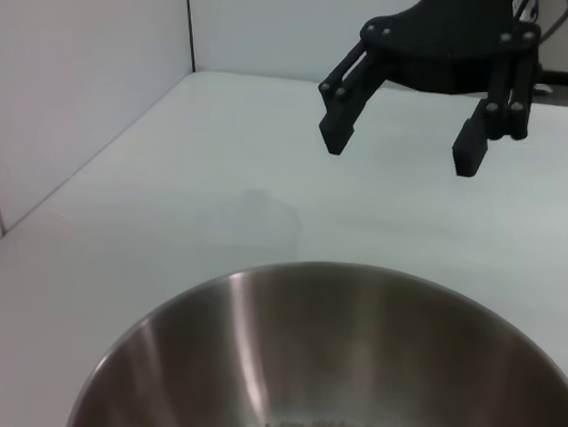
<question>Where in the image can you see the bowl?</question>
<answer>(256,326)</answer>
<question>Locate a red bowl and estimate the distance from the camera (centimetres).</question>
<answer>I can't find the red bowl in this picture.</answer>
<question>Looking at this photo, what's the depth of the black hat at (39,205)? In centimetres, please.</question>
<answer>I can't see the black hat here.</answer>
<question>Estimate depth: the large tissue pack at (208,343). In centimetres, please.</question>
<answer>I don't see a large tissue pack.</answer>
<question>Could you estimate how far the point at (322,400) is from the camera? In centimetres, please.</question>
<answer>About 38.0 centimetres.</answer>
